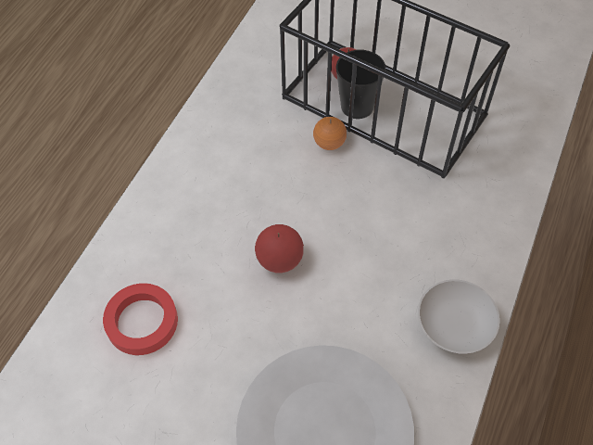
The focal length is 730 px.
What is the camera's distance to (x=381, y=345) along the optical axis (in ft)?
3.70

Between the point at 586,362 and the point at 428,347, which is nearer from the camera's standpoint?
the point at 428,347

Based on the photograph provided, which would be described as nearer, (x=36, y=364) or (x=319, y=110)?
(x=36, y=364)

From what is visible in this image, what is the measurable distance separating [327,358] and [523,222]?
1.383 ft

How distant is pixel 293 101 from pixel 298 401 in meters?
0.58

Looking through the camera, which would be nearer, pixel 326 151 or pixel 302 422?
pixel 302 422

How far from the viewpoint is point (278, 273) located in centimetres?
119.5

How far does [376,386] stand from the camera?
1080 millimetres

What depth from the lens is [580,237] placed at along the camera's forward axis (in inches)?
85.97

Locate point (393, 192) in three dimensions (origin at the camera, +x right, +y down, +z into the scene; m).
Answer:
(0.170, -0.053, 1.280)

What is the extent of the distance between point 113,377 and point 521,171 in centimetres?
77.7

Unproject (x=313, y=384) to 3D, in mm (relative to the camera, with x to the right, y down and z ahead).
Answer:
(26, 241, 1090)

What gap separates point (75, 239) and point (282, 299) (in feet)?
3.97

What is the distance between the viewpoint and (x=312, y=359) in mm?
1102

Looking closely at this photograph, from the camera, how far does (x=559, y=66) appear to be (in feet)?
4.72

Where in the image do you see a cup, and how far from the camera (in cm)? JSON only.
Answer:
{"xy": [362, 77], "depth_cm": 136.7}

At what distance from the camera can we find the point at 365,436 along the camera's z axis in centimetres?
104.7

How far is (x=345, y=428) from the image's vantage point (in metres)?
1.05
